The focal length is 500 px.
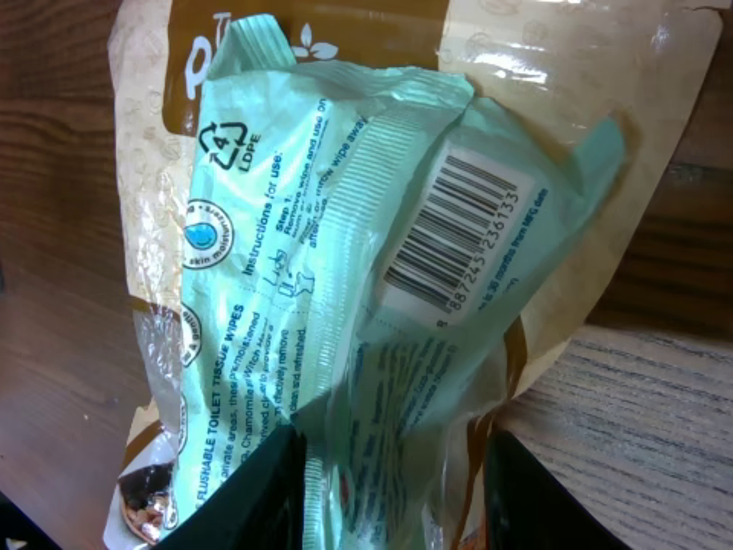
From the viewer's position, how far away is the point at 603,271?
0.335 ft

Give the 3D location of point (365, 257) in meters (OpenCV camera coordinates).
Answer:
(0.000, -0.003, 0.082)

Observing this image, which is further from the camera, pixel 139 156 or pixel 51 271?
pixel 51 271

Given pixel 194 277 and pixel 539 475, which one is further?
pixel 194 277

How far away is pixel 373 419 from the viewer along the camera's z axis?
0.291 feet

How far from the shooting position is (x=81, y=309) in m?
0.277

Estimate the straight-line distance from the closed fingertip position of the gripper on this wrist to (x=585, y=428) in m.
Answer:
0.051

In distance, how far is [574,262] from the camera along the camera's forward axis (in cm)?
10.1

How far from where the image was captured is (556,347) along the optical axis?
11.4 centimetres

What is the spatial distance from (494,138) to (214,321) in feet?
0.199

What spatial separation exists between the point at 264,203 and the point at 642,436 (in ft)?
0.319

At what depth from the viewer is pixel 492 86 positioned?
94 millimetres

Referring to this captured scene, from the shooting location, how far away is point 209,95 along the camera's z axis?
0.092 metres

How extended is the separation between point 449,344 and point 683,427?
0.060 meters

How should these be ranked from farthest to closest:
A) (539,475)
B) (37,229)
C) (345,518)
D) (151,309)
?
1. (37,229)
2. (151,309)
3. (345,518)
4. (539,475)

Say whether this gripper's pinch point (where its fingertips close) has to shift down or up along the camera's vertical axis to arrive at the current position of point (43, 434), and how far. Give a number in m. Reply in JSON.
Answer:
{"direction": "down", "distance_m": 0.091}

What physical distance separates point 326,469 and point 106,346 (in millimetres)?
224

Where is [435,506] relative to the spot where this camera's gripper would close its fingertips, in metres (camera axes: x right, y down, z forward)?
(0.007, 0.014, 0.007)

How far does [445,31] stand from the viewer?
0.099 meters

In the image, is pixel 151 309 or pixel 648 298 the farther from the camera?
pixel 151 309

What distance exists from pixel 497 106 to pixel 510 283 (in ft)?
0.110

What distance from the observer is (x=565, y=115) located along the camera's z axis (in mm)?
90

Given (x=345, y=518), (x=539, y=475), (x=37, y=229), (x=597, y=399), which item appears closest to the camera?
(x=539, y=475)

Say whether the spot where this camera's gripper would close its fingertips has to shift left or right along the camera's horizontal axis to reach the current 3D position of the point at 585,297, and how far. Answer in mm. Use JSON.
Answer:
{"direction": "right", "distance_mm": 41}

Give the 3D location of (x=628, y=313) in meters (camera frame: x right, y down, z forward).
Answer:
(0.056, 0.008, 0.102)

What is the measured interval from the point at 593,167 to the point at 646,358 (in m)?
0.045

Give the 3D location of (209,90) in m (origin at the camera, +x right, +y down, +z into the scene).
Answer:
(-0.028, -0.033, 0.092)
